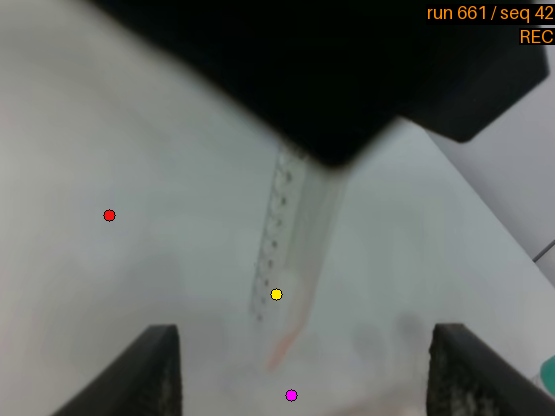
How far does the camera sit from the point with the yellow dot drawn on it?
39.2 centimetres

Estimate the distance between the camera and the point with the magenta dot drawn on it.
35.1 centimetres

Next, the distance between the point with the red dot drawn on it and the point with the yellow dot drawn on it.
11.7 centimetres

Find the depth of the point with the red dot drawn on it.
38.3 centimetres

